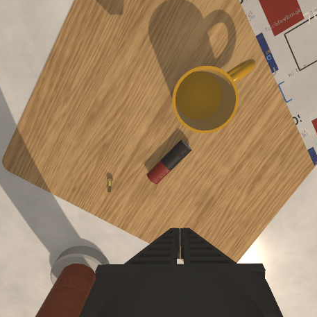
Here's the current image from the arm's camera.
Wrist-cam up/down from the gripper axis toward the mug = up
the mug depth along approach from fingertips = 0.180 m
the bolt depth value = 0.361 m
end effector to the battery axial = 0.166 m
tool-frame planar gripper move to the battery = left: 0.014 m, up: 0.005 m
